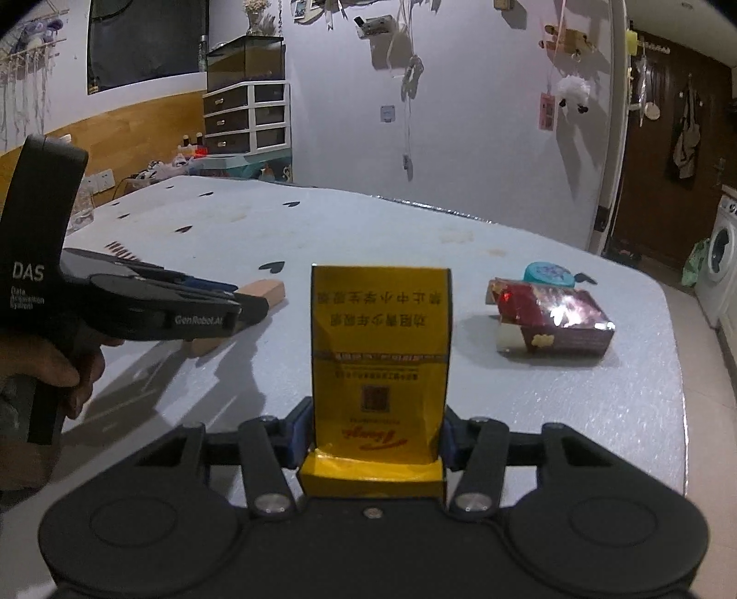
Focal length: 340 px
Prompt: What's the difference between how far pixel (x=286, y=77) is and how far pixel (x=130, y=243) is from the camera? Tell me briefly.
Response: Pixel (x=286, y=77) is farther by 670 mm.

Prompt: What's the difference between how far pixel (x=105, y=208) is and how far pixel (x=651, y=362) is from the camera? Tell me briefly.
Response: Pixel (x=105, y=208) is farther by 467 mm.

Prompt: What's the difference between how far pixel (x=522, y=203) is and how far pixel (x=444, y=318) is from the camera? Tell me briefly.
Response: Pixel (x=522, y=203) is farther by 765 mm.

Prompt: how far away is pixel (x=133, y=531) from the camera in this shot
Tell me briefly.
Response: It's about 39 mm away.

